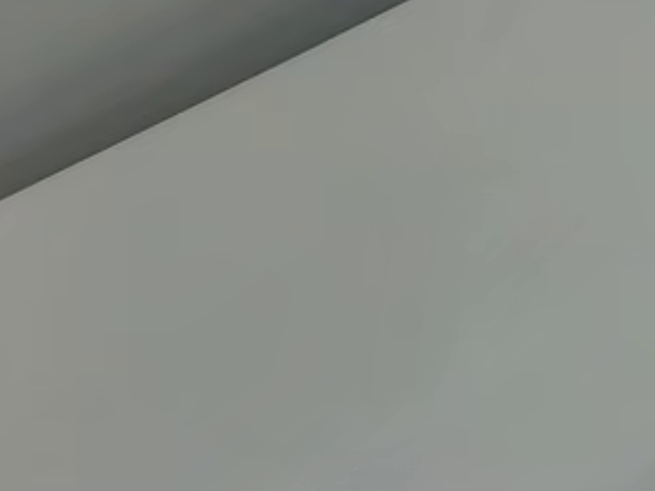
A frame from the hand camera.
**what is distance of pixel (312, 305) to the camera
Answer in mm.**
about 531 mm

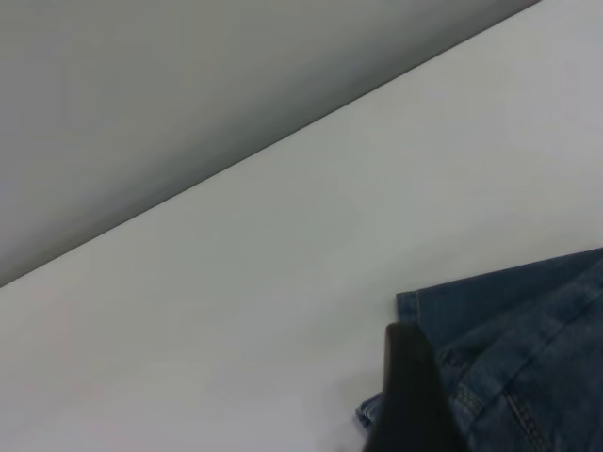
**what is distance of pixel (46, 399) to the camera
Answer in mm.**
about 505 mm

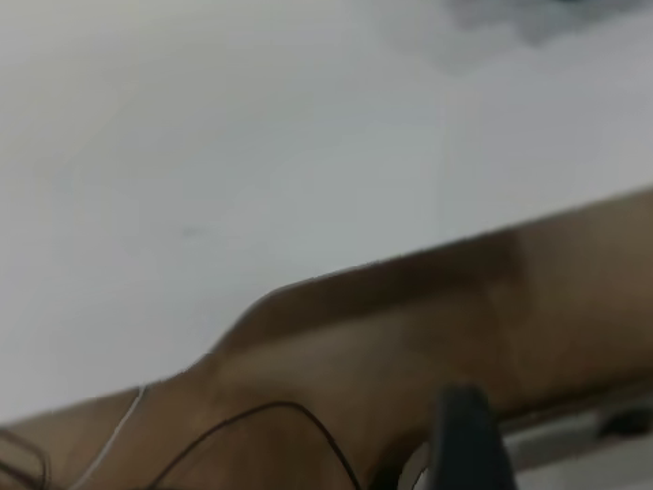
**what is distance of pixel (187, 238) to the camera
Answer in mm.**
about 392 mm

